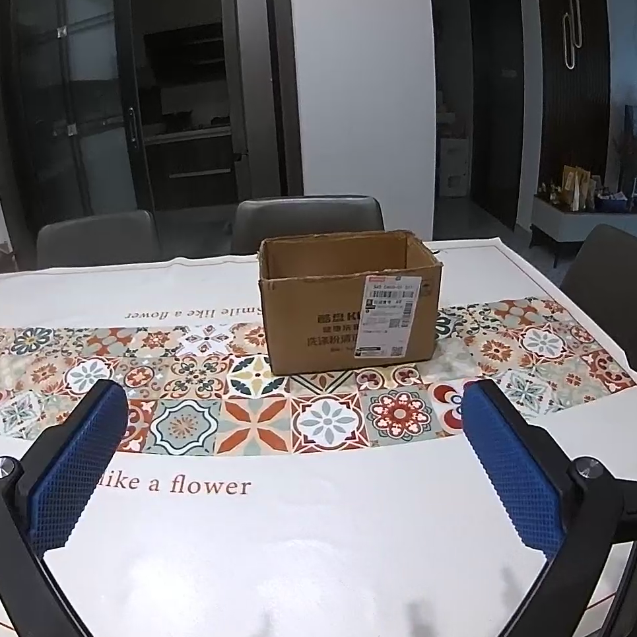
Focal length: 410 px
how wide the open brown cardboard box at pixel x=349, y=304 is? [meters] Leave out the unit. 0.234
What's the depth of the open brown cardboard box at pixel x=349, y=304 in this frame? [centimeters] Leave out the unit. 51.1
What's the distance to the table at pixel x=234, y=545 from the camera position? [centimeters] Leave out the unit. 32.4
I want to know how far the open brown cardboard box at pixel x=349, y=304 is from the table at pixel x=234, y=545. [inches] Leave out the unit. 12.5
